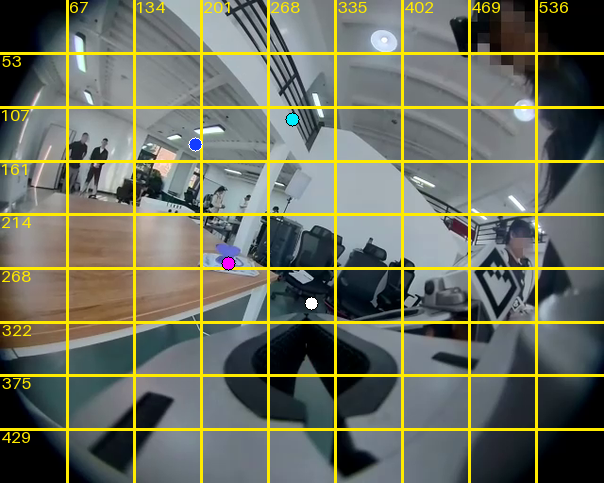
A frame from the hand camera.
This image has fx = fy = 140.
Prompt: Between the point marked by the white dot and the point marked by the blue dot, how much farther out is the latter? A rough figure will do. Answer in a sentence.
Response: How much farther the point marked by the blue dot is than the point marked by the white dot from the camera: 6ft.

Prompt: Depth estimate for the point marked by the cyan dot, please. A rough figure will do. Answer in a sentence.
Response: In camera coordinates, the point marked by the cyan dot has a depth of 7ft.

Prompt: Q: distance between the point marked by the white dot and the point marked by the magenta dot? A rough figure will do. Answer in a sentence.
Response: Taking depth into account, the point marked by the white dot and the point marked by the magenta dot are 6ft apart.

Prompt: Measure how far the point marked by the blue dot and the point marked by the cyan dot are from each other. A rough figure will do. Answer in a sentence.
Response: The straight-line distance between the point marked by the blue dot and the point marked by the cyan dot is 14ft.

